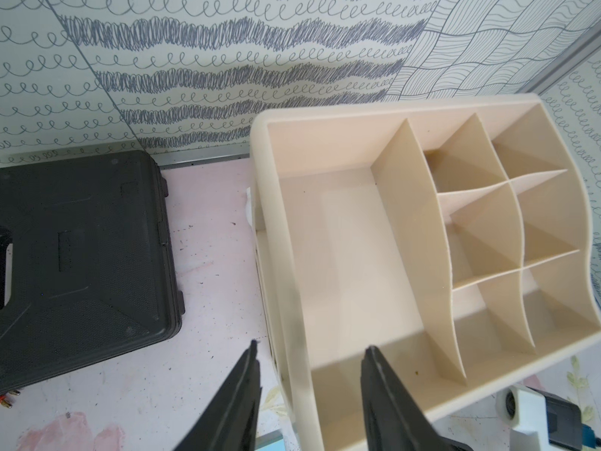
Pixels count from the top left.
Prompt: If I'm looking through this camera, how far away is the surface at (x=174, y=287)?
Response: ~32.6 centimeters

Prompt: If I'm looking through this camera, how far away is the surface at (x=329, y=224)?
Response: ~18.3 centimeters

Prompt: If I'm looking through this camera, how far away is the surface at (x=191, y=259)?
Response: ~37.5 centimeters

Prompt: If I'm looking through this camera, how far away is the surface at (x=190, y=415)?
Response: ~32.1 centimeters

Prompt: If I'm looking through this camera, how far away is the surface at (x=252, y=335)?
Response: ~35.8 centimeters

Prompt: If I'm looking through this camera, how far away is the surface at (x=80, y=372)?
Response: ~31.7 centimeters

